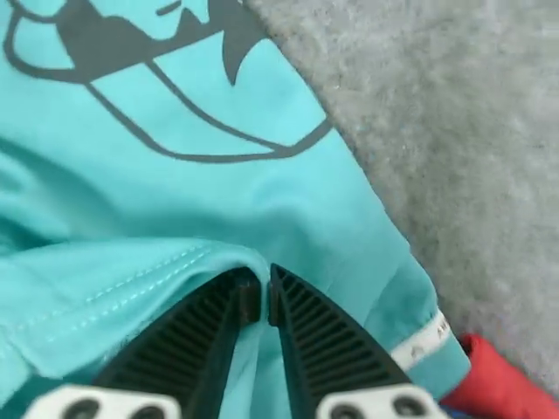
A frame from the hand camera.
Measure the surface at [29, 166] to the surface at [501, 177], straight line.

19.1 cm

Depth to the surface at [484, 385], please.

17.3 cm

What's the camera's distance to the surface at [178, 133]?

13.5 cm

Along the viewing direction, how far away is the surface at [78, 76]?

12.8 cm

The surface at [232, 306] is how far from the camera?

11.0 cm

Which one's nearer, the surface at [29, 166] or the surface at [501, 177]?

The surface at [29, 166]

